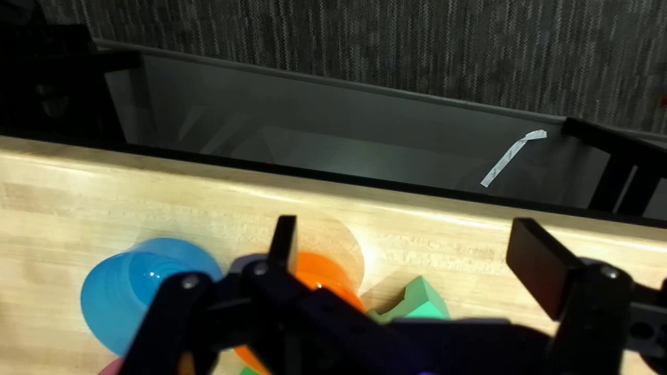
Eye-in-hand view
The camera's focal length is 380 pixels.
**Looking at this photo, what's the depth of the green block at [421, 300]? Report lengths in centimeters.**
About 31.4 cm from the camera.

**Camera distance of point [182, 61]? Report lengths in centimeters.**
It's about 122.4 cm away.

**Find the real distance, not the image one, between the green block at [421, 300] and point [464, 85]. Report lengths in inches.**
Around 42.7 in.

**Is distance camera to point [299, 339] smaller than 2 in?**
Nope

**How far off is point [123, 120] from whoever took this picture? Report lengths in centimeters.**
129.7 cm or so.

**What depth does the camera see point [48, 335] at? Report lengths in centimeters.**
I'd say 38.1 cm.

